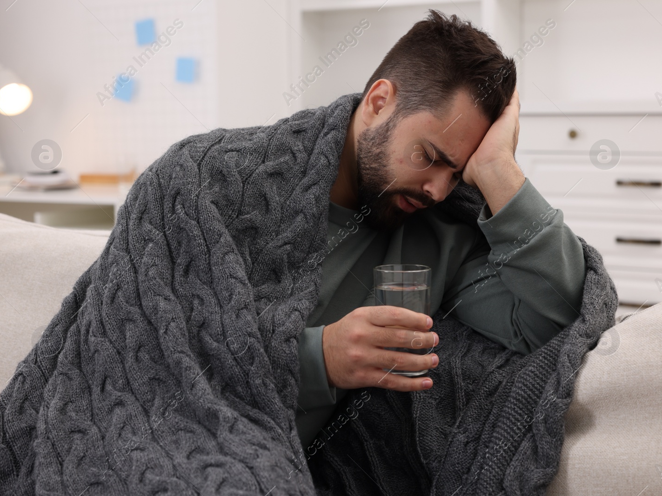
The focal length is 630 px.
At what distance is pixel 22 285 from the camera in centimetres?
128

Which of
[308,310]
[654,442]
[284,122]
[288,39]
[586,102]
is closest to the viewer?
[654,442]

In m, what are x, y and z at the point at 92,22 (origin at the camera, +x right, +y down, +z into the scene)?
(-1.20, -1.14, 3.15)

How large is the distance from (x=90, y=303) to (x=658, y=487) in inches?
35.0

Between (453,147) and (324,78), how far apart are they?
2.23 metres

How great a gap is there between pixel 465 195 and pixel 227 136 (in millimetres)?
482

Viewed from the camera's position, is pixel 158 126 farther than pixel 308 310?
Yes

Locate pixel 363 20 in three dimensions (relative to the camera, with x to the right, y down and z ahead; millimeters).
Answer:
(165, -1154, 3171)

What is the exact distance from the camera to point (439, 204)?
4.20 ft

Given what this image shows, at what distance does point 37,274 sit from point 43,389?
1.18ft

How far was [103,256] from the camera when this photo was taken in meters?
1.07

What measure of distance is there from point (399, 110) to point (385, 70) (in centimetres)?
17

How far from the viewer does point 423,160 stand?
1.19m

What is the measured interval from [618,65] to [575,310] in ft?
7.32

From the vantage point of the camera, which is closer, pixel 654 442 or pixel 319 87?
pixel 654 442

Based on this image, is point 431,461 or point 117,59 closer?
point 431,461

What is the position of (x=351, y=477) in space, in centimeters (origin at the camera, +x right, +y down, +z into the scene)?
(4, 40, 108)

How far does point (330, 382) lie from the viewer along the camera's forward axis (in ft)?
3.31

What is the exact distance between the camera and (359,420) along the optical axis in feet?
3.61

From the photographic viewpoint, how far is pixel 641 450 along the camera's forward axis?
878 millimetres

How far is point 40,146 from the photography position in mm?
3470

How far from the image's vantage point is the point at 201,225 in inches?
41.1

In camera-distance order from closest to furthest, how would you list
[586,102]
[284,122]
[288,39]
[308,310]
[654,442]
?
[654,442], [308,310], [284,122], [586,102], [288,39]
